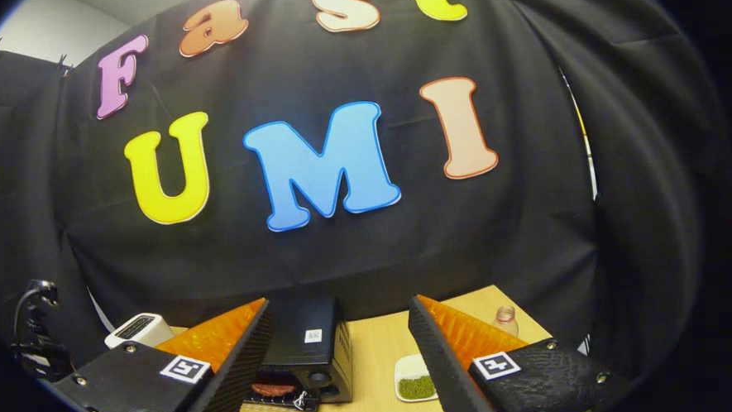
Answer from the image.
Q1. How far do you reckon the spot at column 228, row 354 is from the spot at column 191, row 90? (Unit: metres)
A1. 0.754 metres

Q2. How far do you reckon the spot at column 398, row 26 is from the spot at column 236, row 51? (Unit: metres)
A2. 0.453 metres

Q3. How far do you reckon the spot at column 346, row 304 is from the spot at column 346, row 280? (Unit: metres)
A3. 0.089 metres

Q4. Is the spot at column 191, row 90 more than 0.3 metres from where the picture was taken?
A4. Yes

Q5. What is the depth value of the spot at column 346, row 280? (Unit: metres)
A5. 0.669 metres

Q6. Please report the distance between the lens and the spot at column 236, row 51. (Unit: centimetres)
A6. 53.9 centimetres

